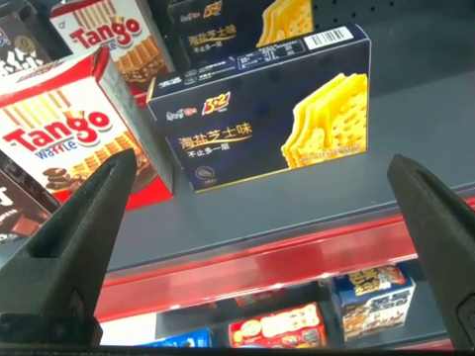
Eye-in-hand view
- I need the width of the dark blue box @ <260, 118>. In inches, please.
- approximately 4 in
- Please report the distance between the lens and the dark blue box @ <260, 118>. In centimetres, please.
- approximately 25 cm
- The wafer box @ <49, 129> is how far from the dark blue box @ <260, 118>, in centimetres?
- approximately 15 cm
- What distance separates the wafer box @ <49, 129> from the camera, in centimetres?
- approximately 23 cm
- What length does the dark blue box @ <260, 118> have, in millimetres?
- approximately 160 mm
